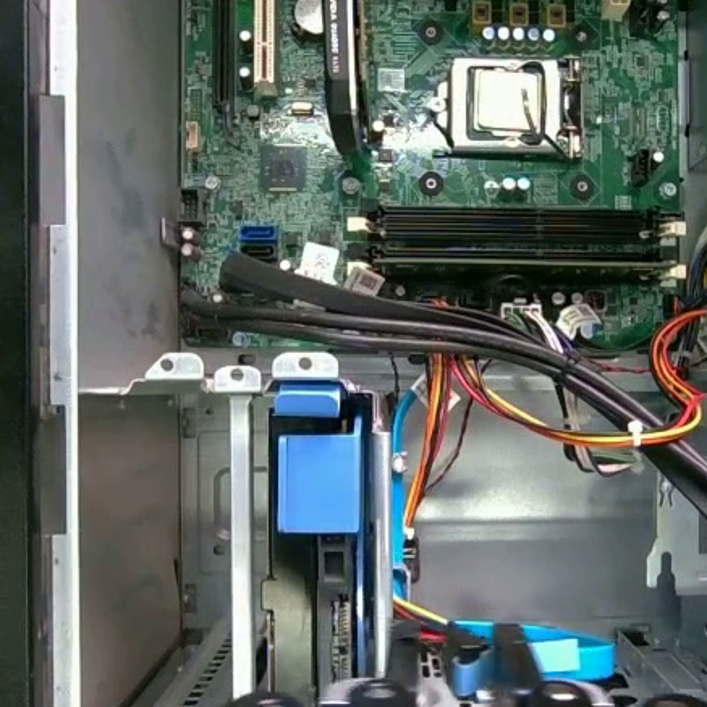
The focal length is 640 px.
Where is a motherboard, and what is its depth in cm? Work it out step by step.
Pixel: (458, 151)
Edges: (183, 173), (678, 173)
Size in pixels = 678 − 183 = 495 px
True size ≈ 24.5 cm
Depth = focal length × true size / size in pixels = 640 × 24.5 / 495 = 31.7 cm
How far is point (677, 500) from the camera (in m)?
0.28
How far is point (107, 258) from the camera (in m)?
0.23
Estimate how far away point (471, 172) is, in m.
0.31
